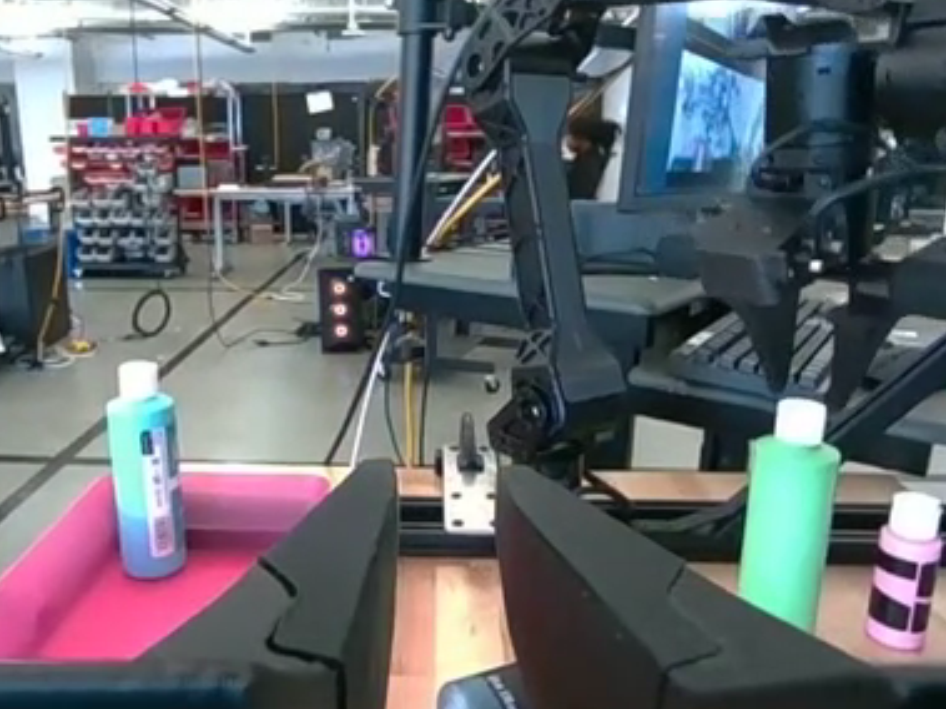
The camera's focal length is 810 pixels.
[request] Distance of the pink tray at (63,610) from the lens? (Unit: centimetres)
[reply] About 56.0 centimetres
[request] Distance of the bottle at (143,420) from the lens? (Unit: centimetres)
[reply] About 58.2 centimetres
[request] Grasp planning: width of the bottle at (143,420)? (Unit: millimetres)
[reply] About 45 millimetres
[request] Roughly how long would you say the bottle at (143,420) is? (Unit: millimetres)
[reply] About 166 millimetres
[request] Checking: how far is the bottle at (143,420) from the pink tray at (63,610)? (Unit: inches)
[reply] About 5.6 inches
